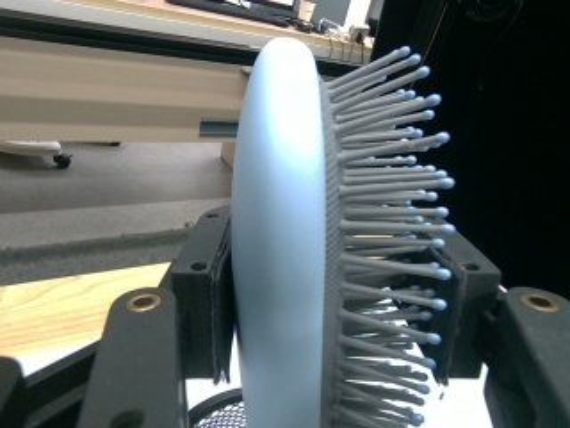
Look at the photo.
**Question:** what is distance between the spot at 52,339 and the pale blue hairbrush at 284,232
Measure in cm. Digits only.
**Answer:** 28.9

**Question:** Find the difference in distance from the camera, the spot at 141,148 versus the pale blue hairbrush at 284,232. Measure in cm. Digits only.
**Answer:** 189.9

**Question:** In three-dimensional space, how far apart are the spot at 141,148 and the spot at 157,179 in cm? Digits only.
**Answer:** 32.9

